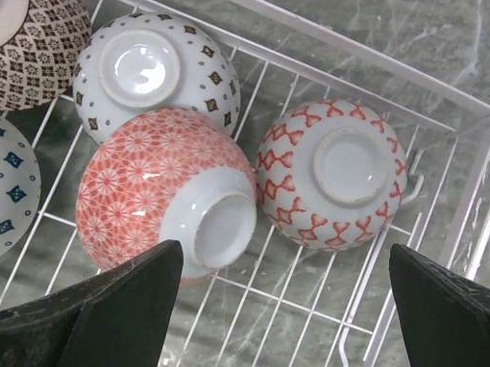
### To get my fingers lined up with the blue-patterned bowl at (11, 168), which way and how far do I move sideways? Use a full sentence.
The left/right gap between the gripper fingers and the blue-patterned bowl at (11, 168) measures 7.2 in to the left.

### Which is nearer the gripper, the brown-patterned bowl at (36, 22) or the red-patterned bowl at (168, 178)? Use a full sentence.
The fingertips lie closer to one of the red-patterned bowl at (168, 178) and the brown-patterned bowl at (36, 22): the red-patterned bowl.

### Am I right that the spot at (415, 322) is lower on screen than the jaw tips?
Yes.

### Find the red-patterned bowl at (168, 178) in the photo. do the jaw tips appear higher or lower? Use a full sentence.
The jaw tips are lower in the photo.

